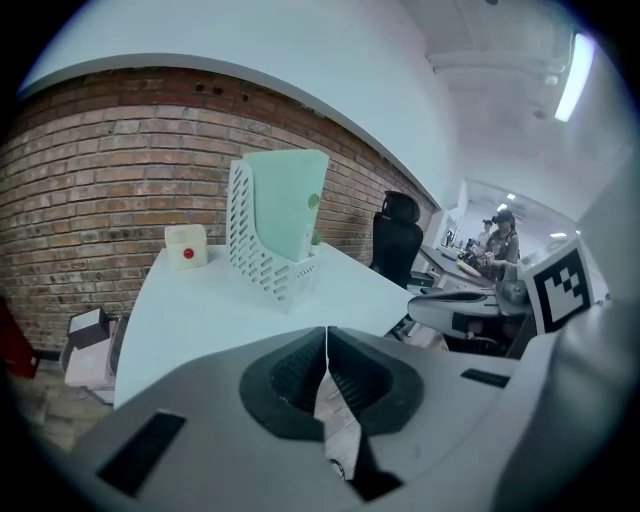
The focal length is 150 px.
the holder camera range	0.319m
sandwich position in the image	not in this picture
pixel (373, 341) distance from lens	0.082m
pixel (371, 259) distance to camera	1.527m
